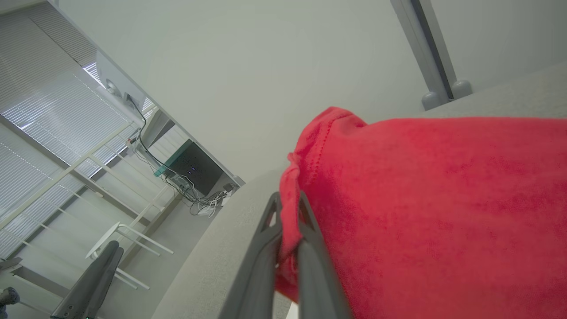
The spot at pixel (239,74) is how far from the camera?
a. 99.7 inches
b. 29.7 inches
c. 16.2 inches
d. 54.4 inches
b.
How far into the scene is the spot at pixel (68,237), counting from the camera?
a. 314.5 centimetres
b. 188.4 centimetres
b.
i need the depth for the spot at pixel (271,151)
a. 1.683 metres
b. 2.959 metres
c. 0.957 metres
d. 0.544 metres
c.
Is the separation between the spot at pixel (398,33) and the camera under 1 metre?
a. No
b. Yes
b.
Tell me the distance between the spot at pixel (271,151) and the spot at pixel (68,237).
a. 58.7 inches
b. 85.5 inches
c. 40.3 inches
b.
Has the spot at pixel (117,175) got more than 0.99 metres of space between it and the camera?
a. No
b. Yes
b.
